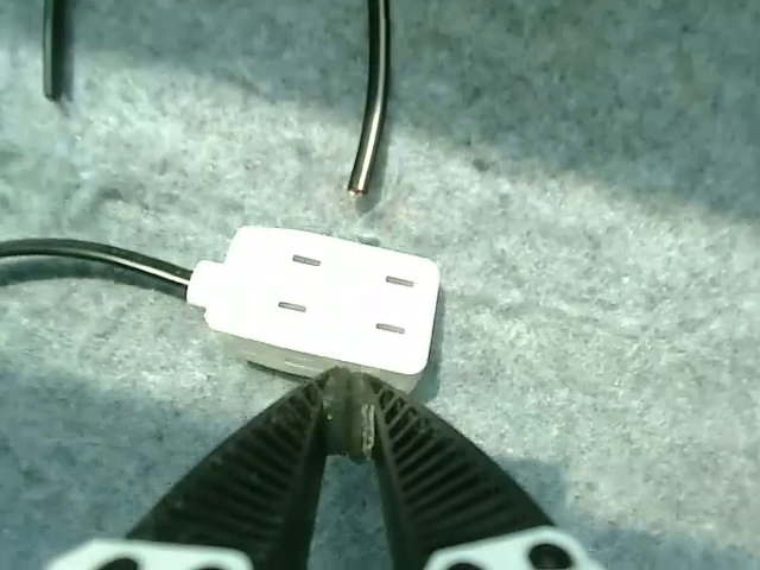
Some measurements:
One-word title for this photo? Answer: Outlet
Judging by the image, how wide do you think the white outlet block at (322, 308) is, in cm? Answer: 3.7 cm
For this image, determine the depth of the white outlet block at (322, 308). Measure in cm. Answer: 12.6 cm
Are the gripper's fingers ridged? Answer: Yes, the dark fingers have ridges along them.
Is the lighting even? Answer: No, bright patches and shadows fall across the surface.
